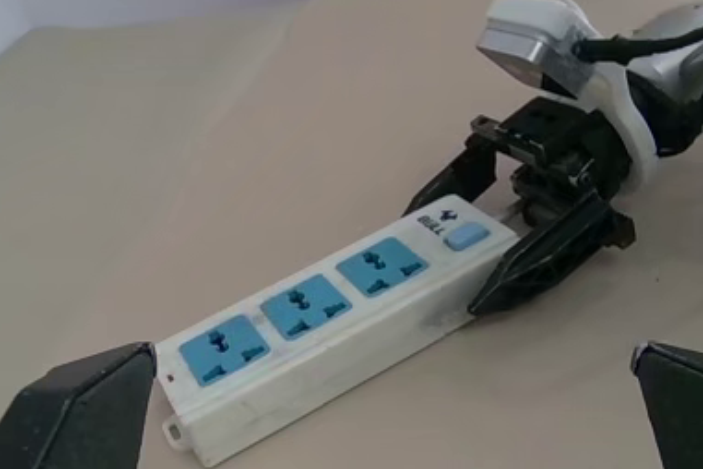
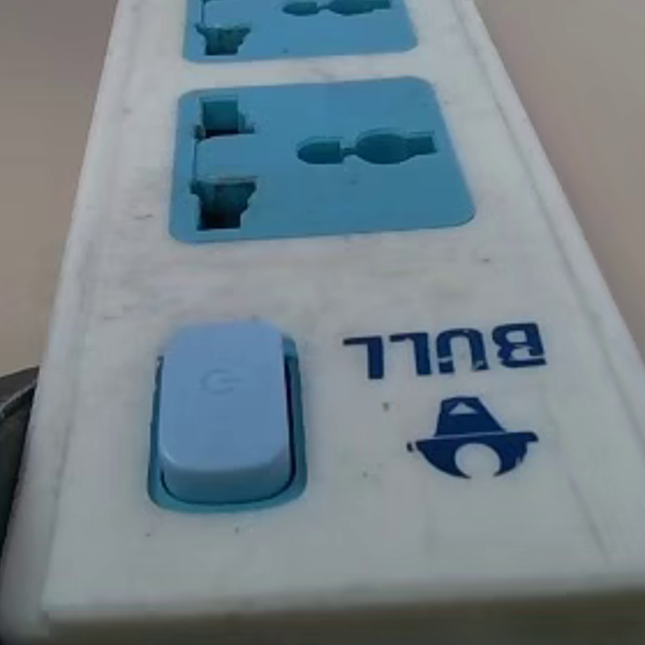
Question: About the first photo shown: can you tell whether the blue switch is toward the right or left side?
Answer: Right.

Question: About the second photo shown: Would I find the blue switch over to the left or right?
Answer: Left.

